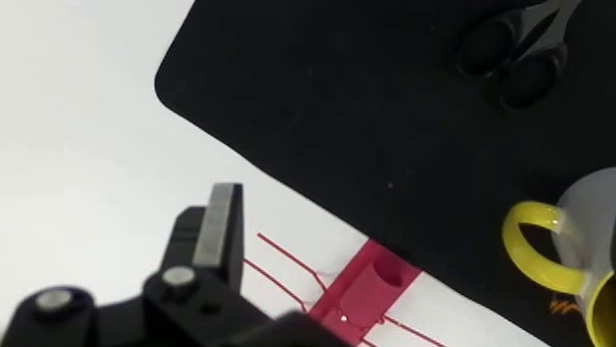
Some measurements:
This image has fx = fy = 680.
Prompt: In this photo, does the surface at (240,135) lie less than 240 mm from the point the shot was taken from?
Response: No

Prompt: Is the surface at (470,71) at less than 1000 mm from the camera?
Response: Yes

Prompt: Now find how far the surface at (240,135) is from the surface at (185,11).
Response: 89 mm

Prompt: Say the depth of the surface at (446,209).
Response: 459 mm

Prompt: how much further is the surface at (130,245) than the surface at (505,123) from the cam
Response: 82 mm

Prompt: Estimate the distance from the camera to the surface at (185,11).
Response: 430 mm

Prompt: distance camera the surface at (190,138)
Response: 466 mm

